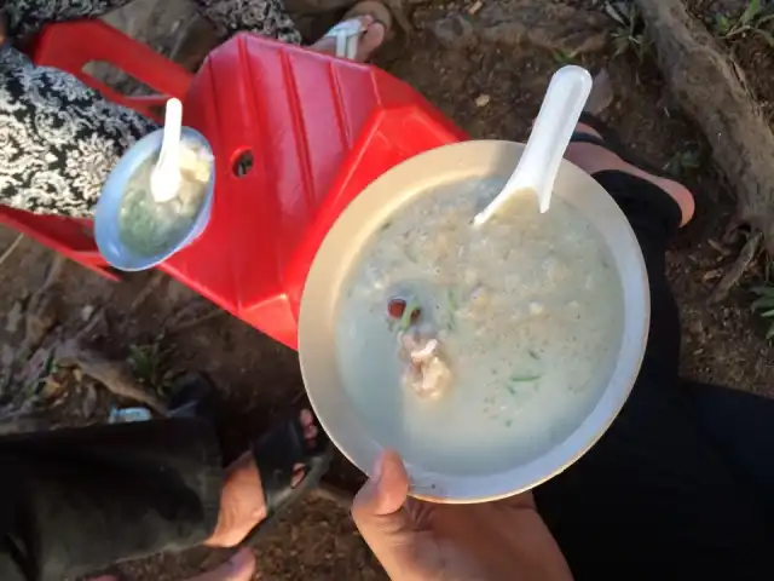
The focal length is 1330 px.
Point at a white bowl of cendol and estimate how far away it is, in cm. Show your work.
Position in the image: (150, 218)
Opposite edges: (109, 263), (204, 138)
Size in the image = sqrt((204 - 109)**2 + (263 - 138)**2) = 157 px
Physical size ~ 14.5 cm
Depth = focal length * physical size / size in the image = 1330 * 14.5 / 157 = 122.8 cm
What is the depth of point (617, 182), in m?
1.245
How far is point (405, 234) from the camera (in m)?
1.055
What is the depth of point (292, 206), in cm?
123.4
